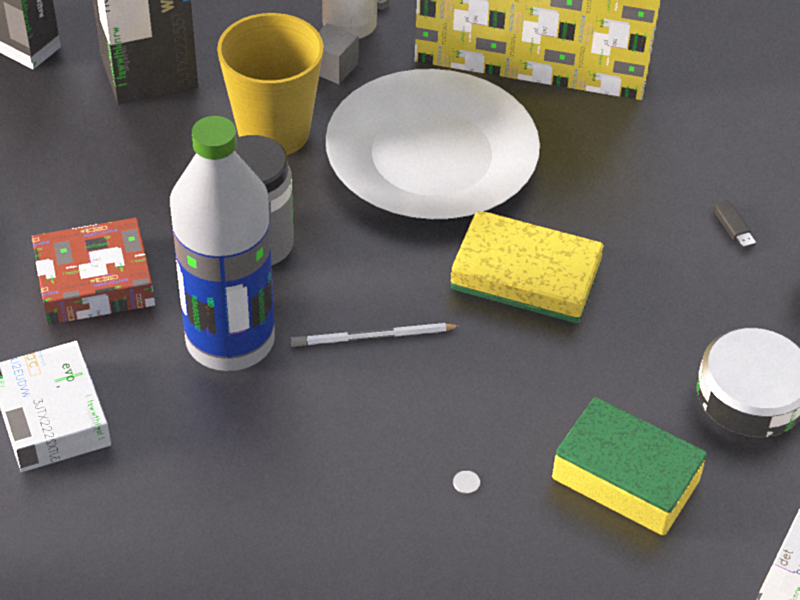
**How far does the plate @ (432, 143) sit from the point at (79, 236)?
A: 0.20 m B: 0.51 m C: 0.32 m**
C

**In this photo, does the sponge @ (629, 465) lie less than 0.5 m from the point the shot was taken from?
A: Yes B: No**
B

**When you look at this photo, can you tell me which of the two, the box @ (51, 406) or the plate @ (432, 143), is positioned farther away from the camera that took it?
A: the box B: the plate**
B

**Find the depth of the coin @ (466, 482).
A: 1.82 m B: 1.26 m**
B

